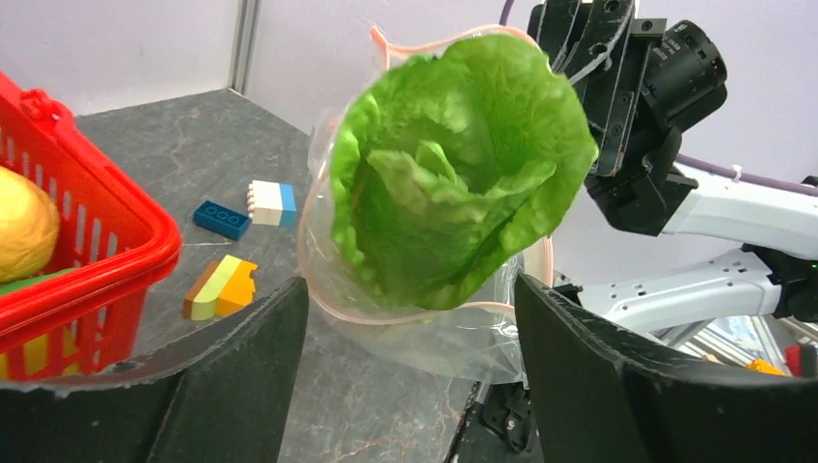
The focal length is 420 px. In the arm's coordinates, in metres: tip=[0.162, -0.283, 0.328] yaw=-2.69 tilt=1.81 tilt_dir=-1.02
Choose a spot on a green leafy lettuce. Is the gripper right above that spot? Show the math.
Green leafy lettuce: pixel (464, 149)
Going straight down, the gripper lands at: (410, 284)
Error right in the picture: about 0.002 m
Error up in the picture: about 0.019 m
Picture right, in the arm's axes = (cos(yaw), sin(yaw)) = (cos(-2.69), sin(-2.69)) = (-0.900, -0.436)
Picture up, in the arm's axes = (-sin(yaw), cos(yaw)) = (0.436, -0.900)
Move = error right * picture right + error up * picture up = 0.002 * (-0.900, -0.436) + 0.019 * (0.436, -0.900) = (0.006, -0.018) m
New position = tip + move = (0.162, -0.283) + (0.006, -0.018) = (0.168, -0.301) m
Distance to move = sqrt(0.006^2 + (-0.018)^2) = 0.019 m
Lined up (within 0.02 m)? 0.019 < 0.02, so yes
